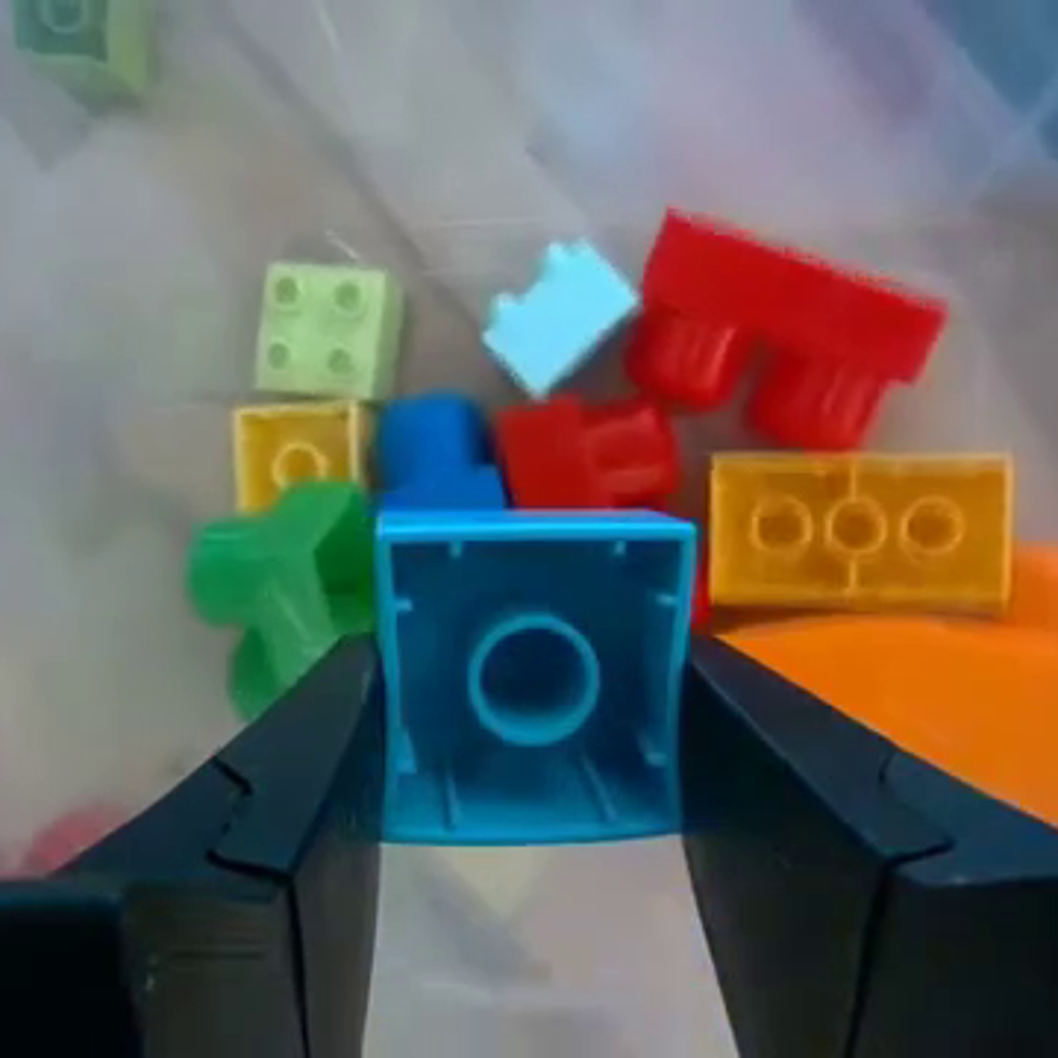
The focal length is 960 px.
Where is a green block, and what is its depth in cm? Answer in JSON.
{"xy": [327, 342], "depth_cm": 23.7}
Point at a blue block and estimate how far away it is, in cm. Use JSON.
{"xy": [530, 601], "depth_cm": 9.8}
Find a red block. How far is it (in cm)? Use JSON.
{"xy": [589, 454], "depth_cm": 21.5}
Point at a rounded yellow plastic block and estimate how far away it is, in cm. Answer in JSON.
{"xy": [844, 530], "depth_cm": 21.1}
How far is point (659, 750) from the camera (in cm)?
9.7
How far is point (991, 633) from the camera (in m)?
0.21
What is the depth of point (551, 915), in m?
0.25
